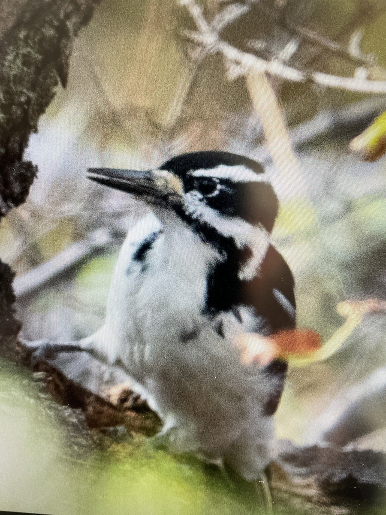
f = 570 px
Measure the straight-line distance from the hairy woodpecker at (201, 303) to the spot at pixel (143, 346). Best guess: 1.0 inches.
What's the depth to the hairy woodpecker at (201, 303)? Around 7.7 inches.
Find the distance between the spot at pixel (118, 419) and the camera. That's 7.6 inches.
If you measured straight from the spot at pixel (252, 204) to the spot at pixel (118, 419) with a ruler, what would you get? Best guess: 3.4 inches.
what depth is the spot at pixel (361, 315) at About 7.6 inches from the camera.
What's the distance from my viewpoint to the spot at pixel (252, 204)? The depth is 7.7 inches.
